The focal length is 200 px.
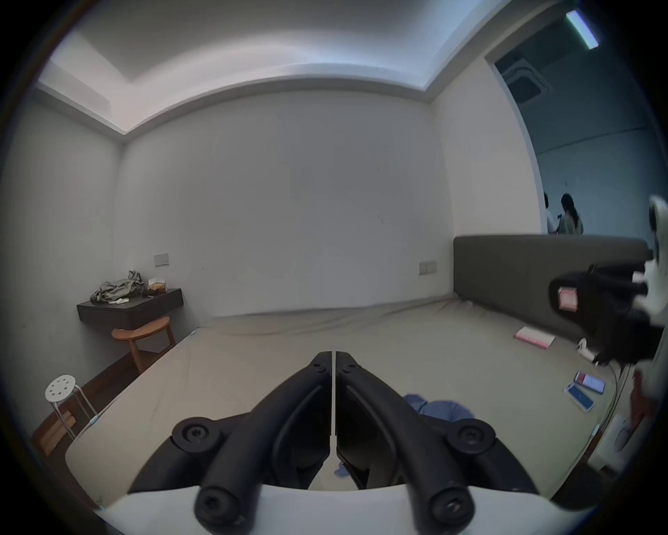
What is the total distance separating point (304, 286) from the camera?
4.608ft

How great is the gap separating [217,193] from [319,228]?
83.7 centimetres

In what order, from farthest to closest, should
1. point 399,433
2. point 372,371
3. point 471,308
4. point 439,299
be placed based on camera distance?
point 439,299
point 471,308
point 372,371
point 399,433

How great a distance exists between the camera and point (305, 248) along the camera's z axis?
4.520ft

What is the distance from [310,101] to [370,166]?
2.543 ft

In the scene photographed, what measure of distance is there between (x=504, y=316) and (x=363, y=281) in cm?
102.4

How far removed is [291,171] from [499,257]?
154.5 cm

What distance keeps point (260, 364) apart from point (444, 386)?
0.721m

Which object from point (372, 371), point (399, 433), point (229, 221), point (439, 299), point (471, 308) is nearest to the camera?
point (399, 433)

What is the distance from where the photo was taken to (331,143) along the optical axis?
4.317 ft

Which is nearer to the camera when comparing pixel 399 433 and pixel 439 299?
pixel 399 433

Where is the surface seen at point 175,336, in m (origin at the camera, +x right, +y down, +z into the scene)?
(-1.418, 0.607, 1.329)

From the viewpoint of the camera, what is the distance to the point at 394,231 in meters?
1.437

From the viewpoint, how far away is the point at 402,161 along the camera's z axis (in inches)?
54.73

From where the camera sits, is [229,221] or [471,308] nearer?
[471,308]

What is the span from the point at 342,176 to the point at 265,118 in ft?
2.680

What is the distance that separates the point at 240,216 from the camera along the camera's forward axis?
1.300 meters

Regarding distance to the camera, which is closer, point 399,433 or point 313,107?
point 399,433

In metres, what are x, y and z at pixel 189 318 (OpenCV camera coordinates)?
(-1.212, 0.415, 1.329)

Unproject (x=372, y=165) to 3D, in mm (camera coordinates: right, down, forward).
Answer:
(288, -789, 1368)

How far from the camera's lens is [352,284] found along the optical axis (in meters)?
1.443

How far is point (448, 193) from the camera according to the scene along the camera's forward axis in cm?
145.8

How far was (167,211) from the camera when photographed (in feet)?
3.974
